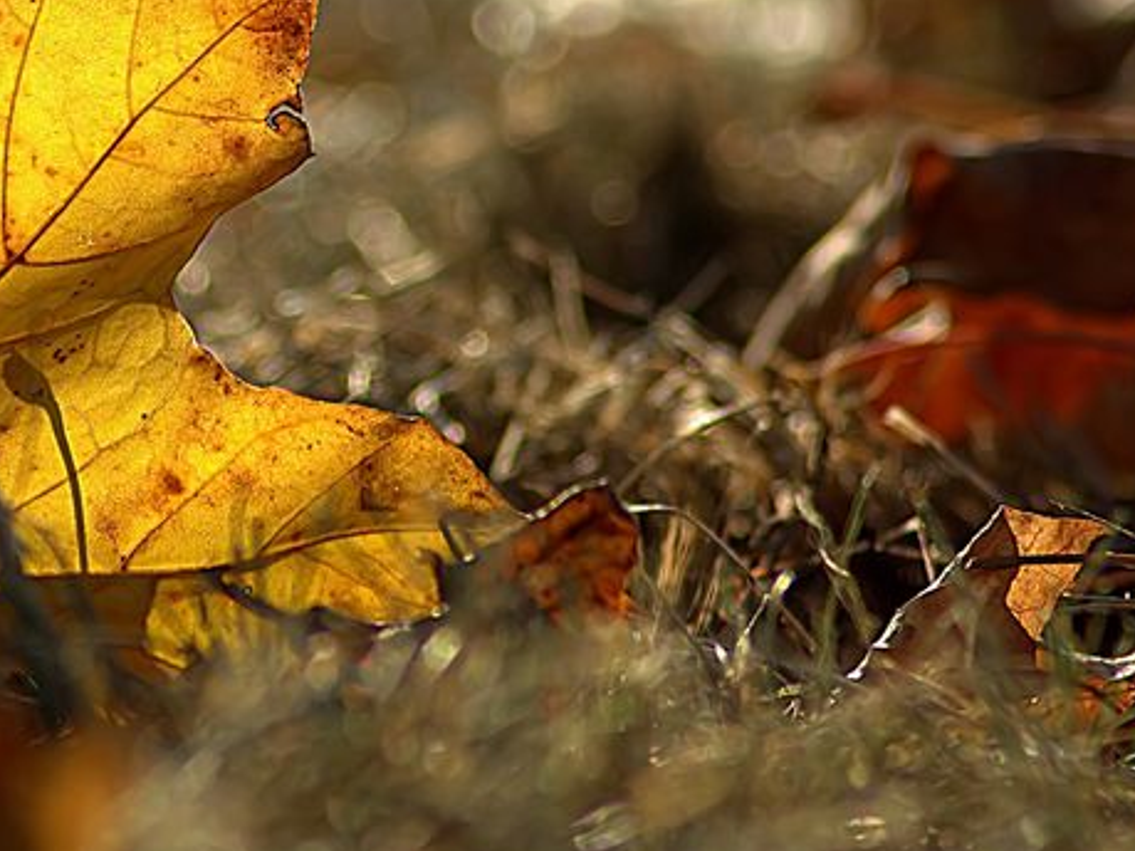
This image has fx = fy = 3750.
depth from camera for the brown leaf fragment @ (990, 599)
0.357 m
